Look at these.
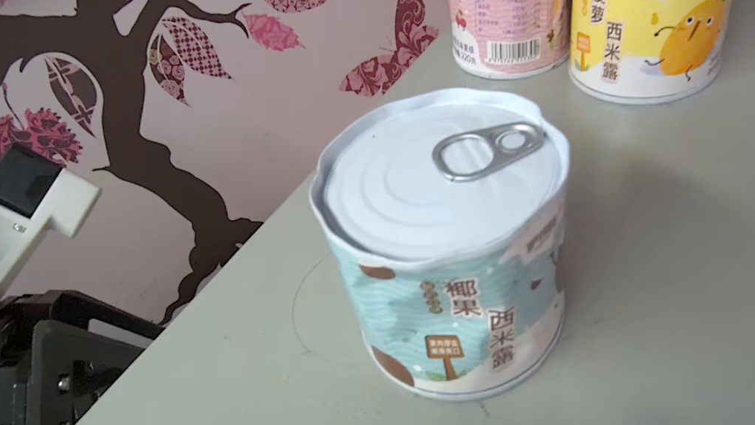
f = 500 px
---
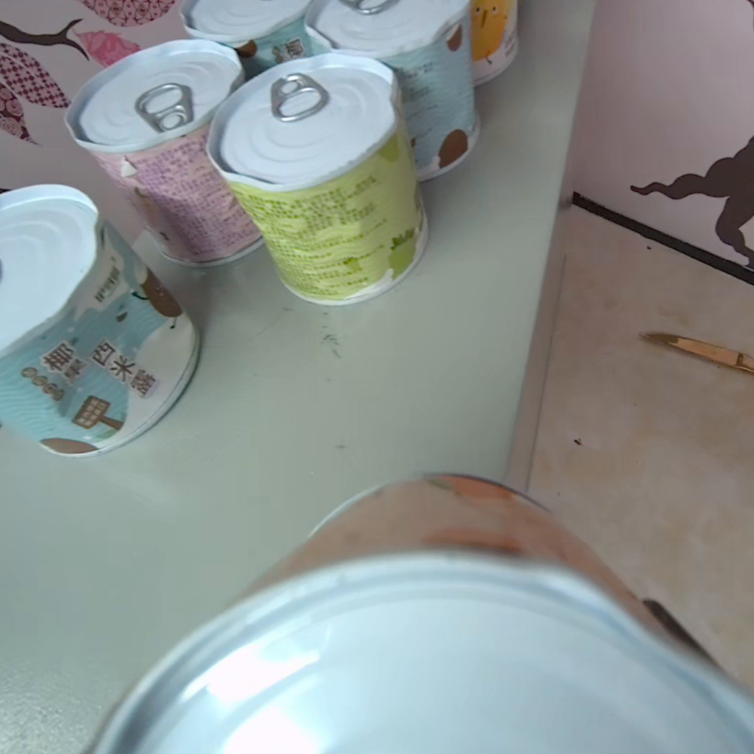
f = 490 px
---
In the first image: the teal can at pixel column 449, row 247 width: 63 mm
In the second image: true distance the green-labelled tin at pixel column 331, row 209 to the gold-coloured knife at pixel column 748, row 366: 539 mm
